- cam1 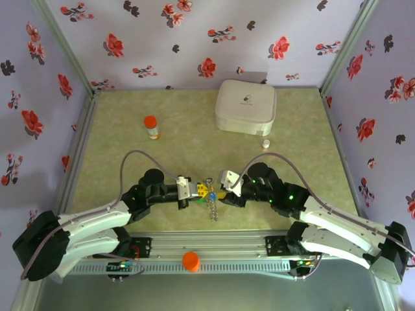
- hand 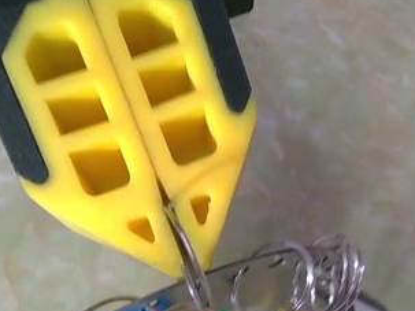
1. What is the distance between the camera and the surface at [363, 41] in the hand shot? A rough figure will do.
About 41 centimetres.
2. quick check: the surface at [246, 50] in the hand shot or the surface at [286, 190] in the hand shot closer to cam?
It's the surface at [286, 190] in the hand shot.
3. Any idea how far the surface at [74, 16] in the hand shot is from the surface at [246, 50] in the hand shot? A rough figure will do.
30 centimetres
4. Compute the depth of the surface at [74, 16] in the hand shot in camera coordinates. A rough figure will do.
Somewhere near 11 centimetres.
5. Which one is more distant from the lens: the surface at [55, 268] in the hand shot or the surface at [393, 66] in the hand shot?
The surface at [393, 66] in the hand shot is the more distant one.
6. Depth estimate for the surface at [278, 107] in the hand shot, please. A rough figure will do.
Looks like 36 centimetres.
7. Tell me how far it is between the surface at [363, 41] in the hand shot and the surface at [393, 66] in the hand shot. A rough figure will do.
It's about 3 centimetres.
